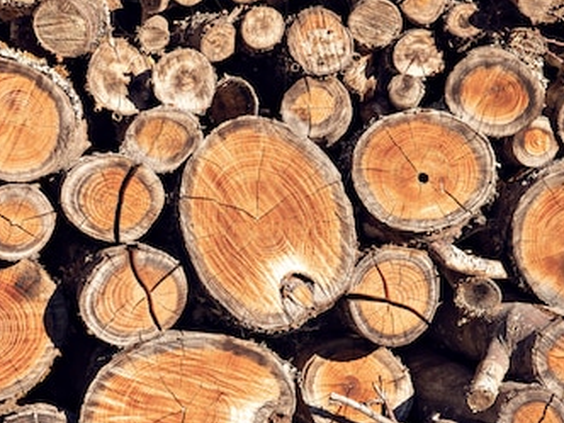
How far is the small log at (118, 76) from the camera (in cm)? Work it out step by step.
Endpoints: (123, 38), (101, 110)
True size ≈ 32.5 cm
Size in pixels = sqrt((123 - 101)^2 + (110 - 38)^2) = 75 px
Focal length ≈ 1070 px
Depth = focal length * true size / size in pixels = 1070 * 32.5 / 75 = 463.7 cm
